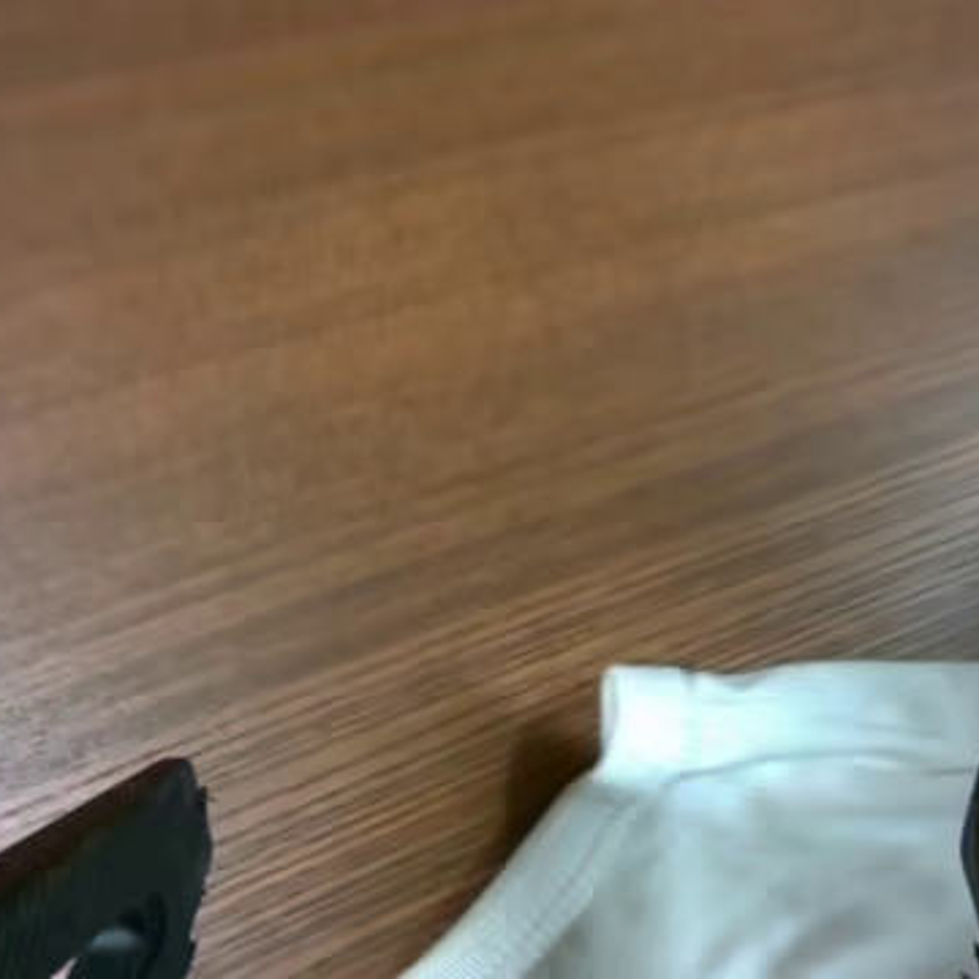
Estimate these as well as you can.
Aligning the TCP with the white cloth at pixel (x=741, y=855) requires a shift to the right.
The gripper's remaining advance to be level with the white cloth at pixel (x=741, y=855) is 48 millimetres.
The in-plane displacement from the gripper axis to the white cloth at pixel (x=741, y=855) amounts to 28 millimetres right and 62 millimetres down.
